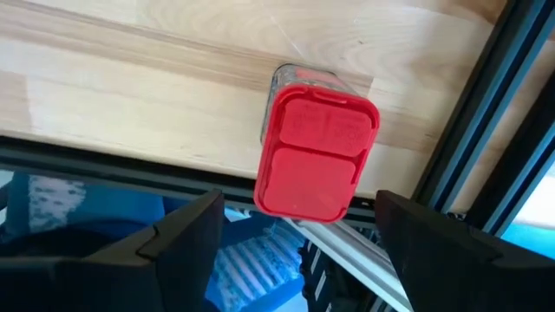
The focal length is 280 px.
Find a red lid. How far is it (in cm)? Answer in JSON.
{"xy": [324, 120], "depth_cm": 12.1}
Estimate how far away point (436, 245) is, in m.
0.073
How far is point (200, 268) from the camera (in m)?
0.083
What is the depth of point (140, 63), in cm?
18.6
